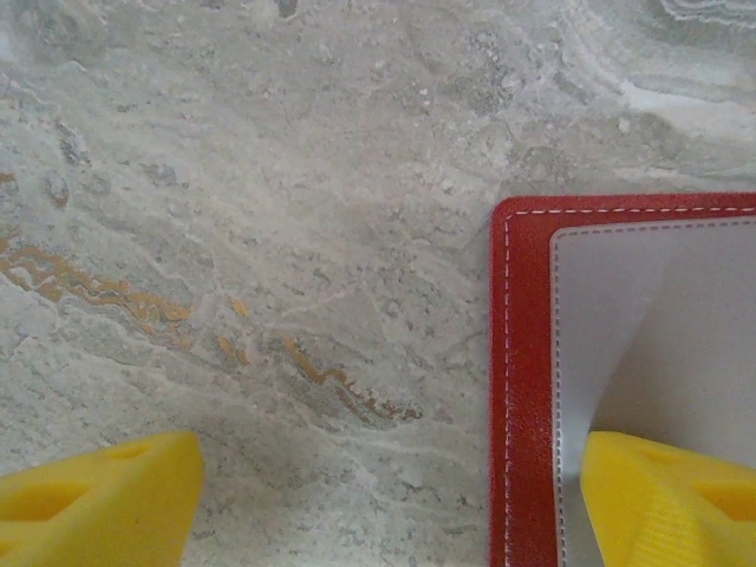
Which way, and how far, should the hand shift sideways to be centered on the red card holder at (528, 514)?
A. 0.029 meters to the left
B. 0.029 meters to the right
B.
